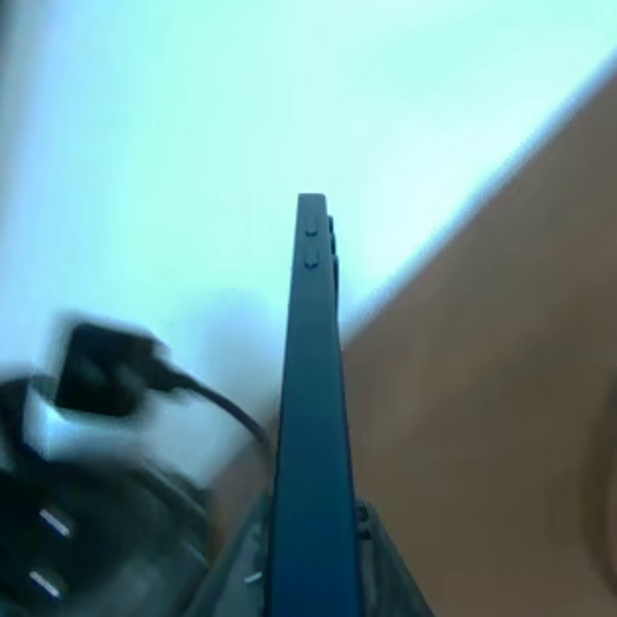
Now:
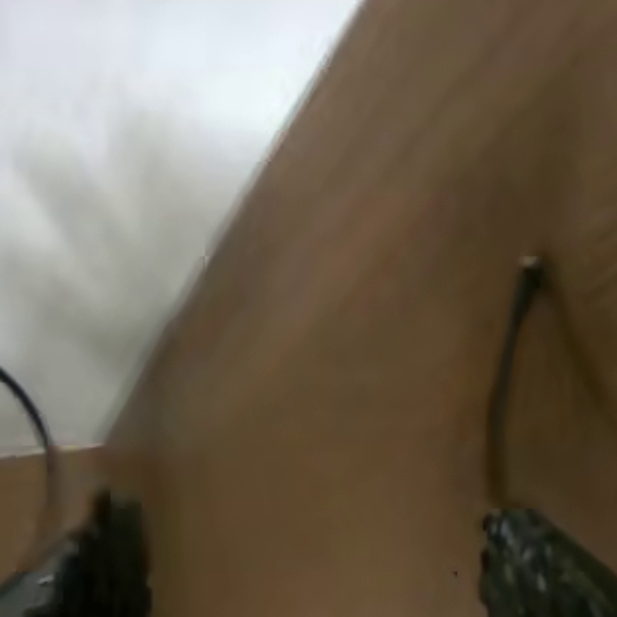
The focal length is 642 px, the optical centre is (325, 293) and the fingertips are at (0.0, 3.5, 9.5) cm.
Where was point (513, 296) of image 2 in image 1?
[612, 397]
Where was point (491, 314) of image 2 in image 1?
[591, 409]
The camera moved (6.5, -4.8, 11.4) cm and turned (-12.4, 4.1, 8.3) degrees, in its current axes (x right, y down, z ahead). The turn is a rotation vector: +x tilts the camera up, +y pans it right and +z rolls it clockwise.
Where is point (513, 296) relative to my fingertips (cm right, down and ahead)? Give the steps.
Match in image 1: (612, 397)
Lens distortion: small
Without the rotation = (612, 397) rotated by (12.4, -4.1, -8.3) degrees = (559, 219)
Parallax in y = 219 - 296 = -77 px
Pixels from centre = 219 - 293 = -74 px
Depth = (focal length · move down - pixels from centre · move ahead) / parallax = (642 · (-4.8) - (-74) · 11.4) / (-77) = (-3081.6 - (-843.6)) / (-77) = -2238 / (-77) = 29.1 cm
Right of the camera = (x - centre x) · depth / focal length = (513 - 325) · 29.1 / 642 = 8.5 cm
Down from the camera = (y - centre y) · depth / focal length = (296 - 293) · 29.1 / 642 = 0.1 cm
From the fingertips = (right, down, depth) - fingertips = (8.5, 0.1, 29.1) - (0.0, 3.5, 9.5) = (8.5, -3.4, 19.6) cm
Between the fingers? no
